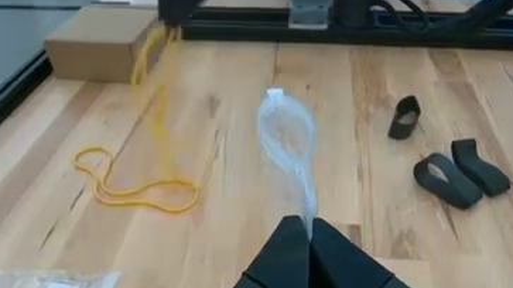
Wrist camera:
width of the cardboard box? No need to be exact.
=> Approx. 11 centimetres
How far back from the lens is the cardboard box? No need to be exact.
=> Approx. 50 centimetres
